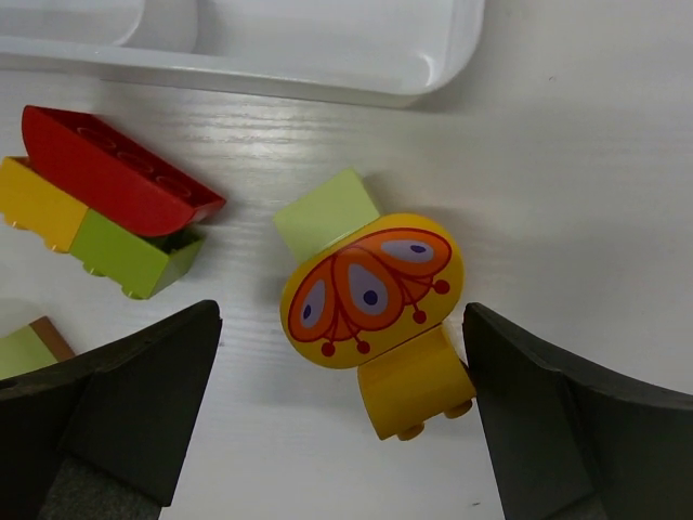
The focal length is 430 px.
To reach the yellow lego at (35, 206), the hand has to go left.
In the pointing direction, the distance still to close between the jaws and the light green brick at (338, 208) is 19 mm.
